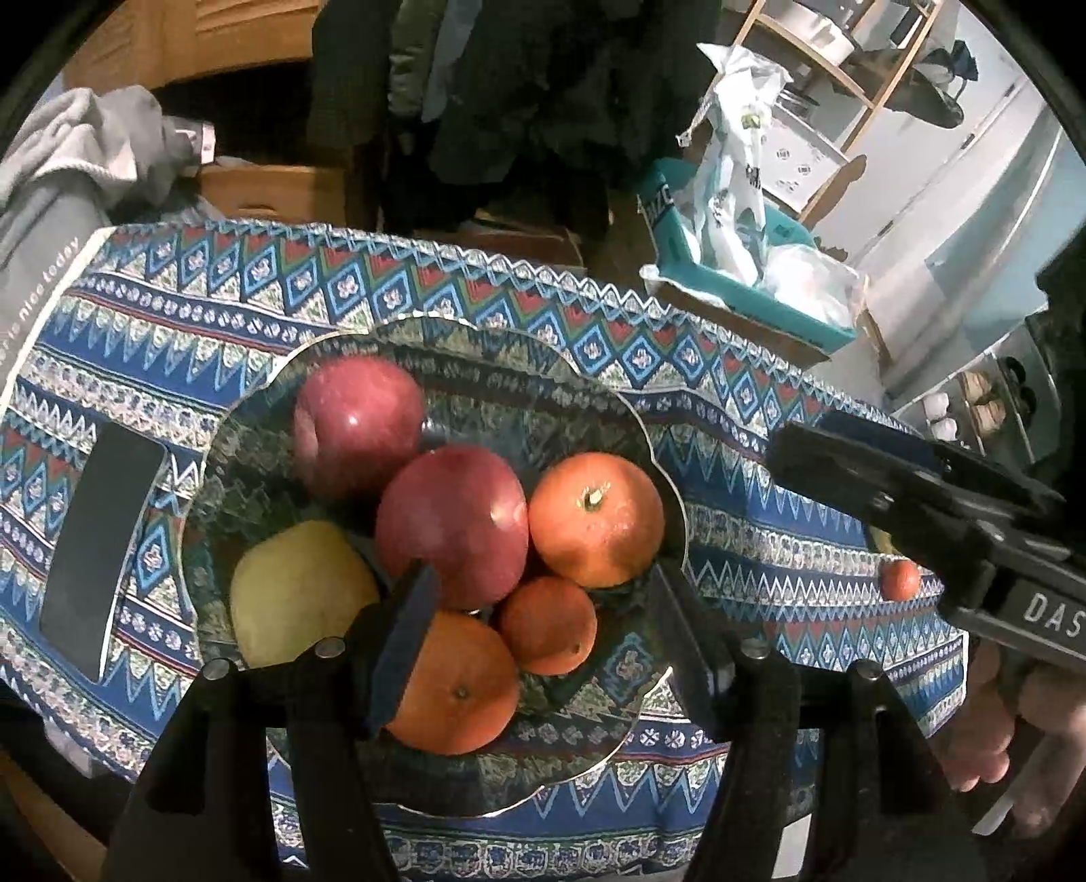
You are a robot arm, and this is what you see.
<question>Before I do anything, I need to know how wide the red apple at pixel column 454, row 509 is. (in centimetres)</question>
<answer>6.6</answer>
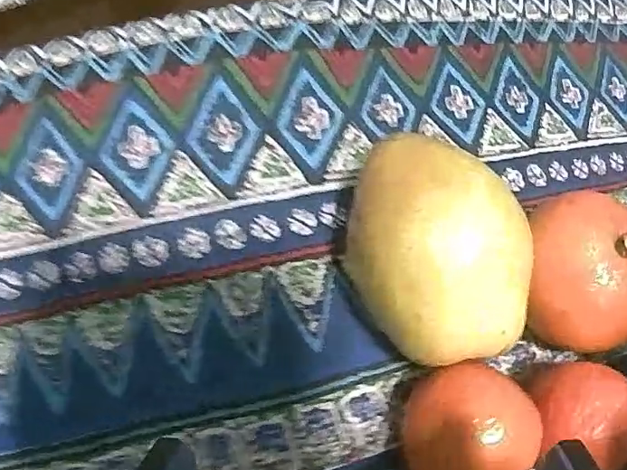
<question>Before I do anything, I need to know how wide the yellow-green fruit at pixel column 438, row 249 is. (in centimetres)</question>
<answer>6.1</answer>
